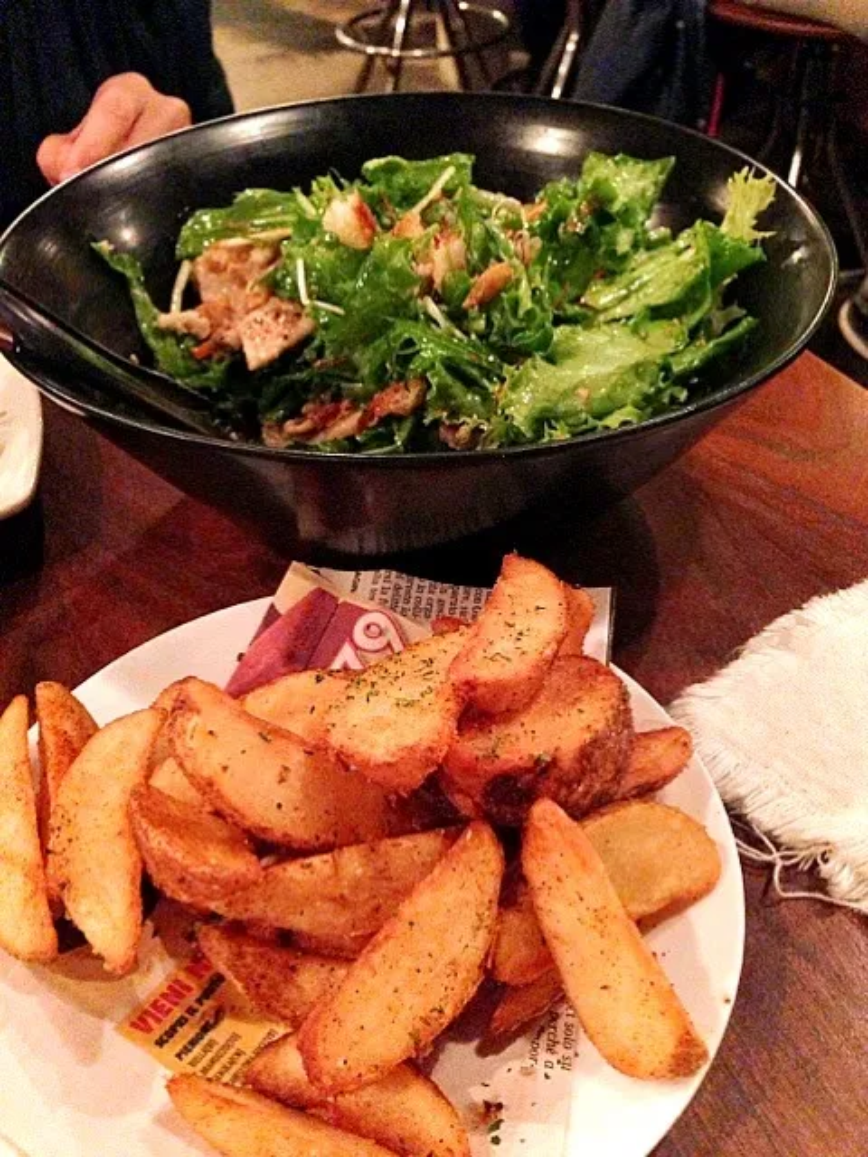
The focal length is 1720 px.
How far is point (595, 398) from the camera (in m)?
0.567
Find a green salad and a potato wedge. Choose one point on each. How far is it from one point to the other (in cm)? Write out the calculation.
Green salad: at (449, 304), depth ≈ 60.6 cm
Potato wedge: at (604, 955), depth ≈ 42.3 cm
Difference across the image ≈ 19.3 cm
Depth difference = 60.6 − 42.3 = 18.3 cm
Distance = √(difference across the image² + depth difference²) = √(19.3² + 18.3²) = 26.6 cm
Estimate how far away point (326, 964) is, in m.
0.439
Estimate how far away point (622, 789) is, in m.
0.461
